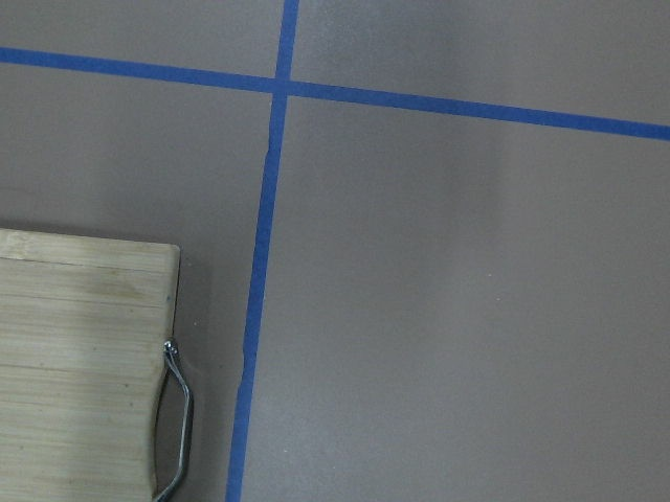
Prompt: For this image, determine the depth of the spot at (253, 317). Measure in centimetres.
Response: 33.3 cm

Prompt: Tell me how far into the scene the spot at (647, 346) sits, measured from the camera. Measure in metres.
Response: 0.342 m

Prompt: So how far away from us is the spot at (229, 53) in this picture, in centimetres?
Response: 33.7 cm

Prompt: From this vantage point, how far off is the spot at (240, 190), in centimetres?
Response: 33.5 cm

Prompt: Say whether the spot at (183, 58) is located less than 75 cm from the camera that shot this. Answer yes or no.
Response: yes

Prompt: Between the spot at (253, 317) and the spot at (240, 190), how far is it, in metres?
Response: 0.088 m

